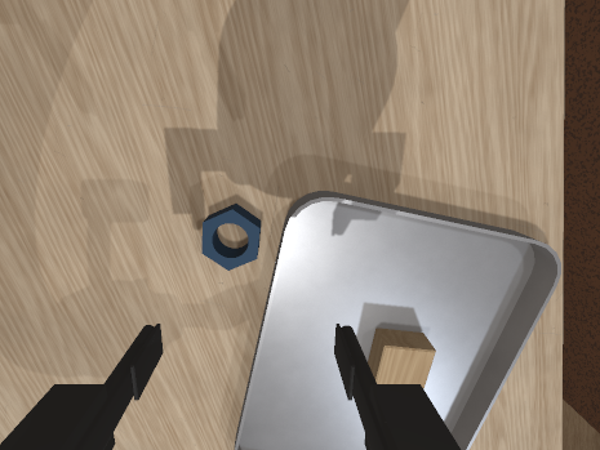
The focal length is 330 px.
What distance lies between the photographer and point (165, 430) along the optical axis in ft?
0.941

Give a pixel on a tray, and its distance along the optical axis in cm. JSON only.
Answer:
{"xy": [369, 292], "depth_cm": 25.8}

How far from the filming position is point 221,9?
0.204 metres

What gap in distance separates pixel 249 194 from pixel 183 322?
12.0cm

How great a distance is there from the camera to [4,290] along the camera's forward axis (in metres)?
0.241

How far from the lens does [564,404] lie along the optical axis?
1516 millimetres

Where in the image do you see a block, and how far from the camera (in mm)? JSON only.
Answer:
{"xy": [400, 357], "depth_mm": 246}

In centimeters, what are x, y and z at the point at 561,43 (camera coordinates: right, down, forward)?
(15.9, -11.1, 22.3)

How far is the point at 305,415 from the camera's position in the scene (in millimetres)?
287

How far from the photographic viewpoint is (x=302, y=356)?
270 mm

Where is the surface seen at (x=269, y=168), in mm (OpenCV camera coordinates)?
(-23, -39, 230)

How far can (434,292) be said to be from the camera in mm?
261

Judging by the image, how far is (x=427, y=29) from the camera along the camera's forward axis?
0.705 feet

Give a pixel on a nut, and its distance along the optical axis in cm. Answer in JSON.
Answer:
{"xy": [223, 250], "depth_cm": 23.3}

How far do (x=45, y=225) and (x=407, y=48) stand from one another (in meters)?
0.276
